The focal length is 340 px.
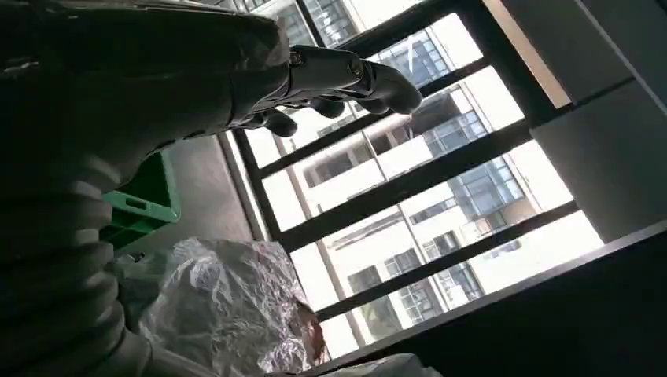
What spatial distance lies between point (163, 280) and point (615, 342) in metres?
0.404

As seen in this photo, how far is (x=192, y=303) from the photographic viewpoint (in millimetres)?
404

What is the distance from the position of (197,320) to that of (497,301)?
331 millimetres

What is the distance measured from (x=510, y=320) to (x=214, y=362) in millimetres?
309

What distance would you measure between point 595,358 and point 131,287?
0.404 m

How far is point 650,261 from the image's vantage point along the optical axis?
19.9 centimetres

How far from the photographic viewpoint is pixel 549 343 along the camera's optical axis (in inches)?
7.93

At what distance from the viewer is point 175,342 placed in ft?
1.183

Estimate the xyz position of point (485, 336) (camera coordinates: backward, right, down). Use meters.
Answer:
(-0.211, 0.092, 0.093)

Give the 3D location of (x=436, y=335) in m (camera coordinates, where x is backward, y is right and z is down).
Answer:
(-0.218, 0.063, 0.095)

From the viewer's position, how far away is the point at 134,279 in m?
0.359

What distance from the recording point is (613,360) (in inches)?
7.58

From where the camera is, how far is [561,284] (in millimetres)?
207

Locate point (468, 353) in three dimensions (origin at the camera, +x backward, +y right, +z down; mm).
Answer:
(-211, 82, 103)

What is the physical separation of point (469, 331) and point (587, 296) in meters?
0.074

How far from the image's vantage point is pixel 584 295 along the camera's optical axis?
20.3cm

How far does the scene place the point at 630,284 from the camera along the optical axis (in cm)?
19.8
